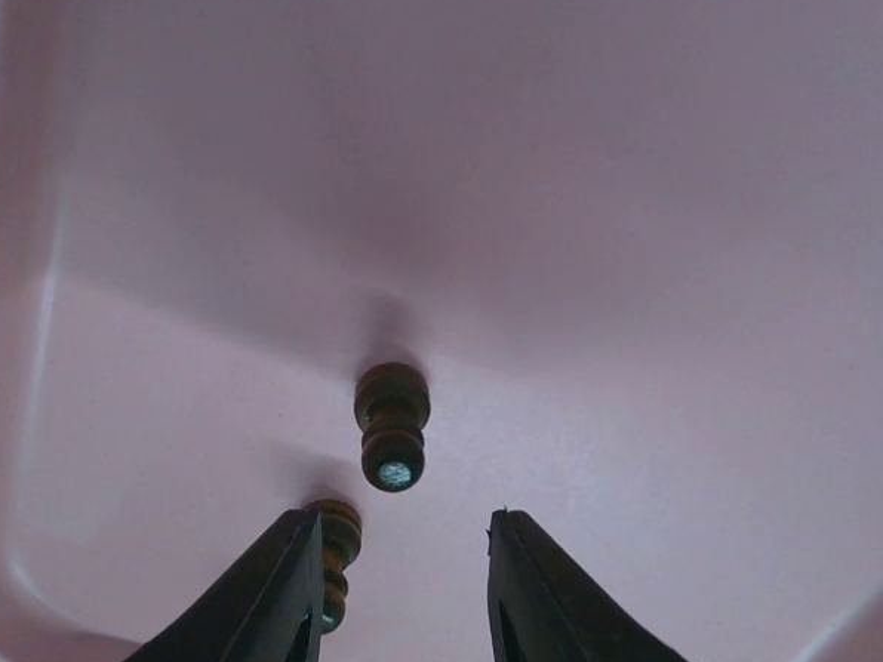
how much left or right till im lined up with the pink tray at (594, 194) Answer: Right by 3.4 centimeters.
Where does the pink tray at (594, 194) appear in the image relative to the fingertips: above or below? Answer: Above.
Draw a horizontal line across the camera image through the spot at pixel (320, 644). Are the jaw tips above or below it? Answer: Above.
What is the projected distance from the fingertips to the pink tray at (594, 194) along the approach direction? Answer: 3.5 centimeters.
